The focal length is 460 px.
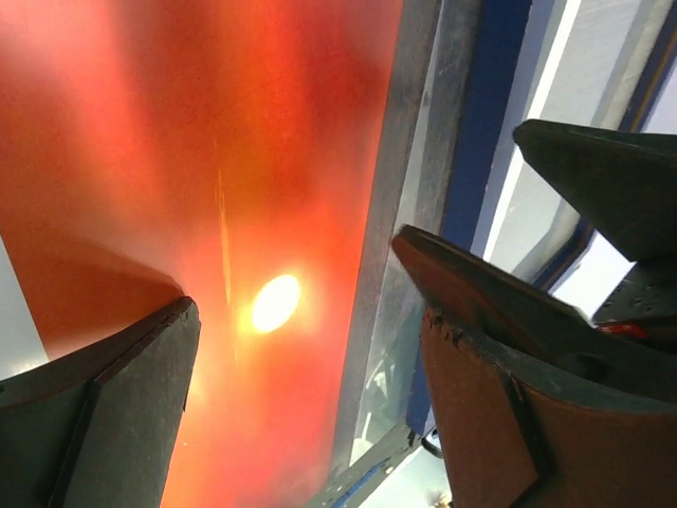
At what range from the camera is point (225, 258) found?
0.151 metres

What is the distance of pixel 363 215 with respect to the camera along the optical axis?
0.199 meters

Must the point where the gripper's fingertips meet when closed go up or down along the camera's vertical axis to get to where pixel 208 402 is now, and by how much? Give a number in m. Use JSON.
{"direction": "down", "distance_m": 0.041}

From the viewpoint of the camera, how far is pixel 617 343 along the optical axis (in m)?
0.121

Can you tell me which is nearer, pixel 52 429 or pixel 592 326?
pixel 52 429

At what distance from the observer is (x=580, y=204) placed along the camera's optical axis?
19.9 centimetres

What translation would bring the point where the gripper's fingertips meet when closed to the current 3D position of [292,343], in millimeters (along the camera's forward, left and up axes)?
(58, 10, -22)

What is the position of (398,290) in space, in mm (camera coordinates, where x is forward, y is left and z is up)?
(261, -33, -21)

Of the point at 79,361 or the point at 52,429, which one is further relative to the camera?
the point at 79,361

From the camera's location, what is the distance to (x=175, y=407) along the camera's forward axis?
0.412 ft

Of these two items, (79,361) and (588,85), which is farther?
(588,85)

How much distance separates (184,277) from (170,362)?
0.098 ft

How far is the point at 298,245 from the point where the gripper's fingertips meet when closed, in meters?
0.035

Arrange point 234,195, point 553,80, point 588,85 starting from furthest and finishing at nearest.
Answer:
point 588,85 > point 553,80 > point 234,195

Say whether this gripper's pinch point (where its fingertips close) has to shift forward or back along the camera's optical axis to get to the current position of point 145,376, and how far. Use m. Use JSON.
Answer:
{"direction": "back", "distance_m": 0.046}

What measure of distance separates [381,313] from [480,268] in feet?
0.378

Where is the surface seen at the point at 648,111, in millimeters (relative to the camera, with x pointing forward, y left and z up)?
(474, -312, 143)

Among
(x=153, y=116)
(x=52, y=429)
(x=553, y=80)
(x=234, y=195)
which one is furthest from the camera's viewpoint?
(x=553, y=80)

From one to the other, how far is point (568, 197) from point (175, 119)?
0.544 ft

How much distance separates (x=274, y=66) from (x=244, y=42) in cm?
1.2

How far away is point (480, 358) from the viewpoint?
0.314ft

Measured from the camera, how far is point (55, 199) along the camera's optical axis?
0.101 metres

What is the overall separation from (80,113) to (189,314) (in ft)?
0.219

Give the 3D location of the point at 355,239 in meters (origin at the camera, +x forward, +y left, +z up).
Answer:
(0.204, -0.007, 0.006)

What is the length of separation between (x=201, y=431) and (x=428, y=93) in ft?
0.555

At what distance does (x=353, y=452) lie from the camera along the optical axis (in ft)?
1.131

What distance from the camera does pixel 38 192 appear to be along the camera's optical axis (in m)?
0.098
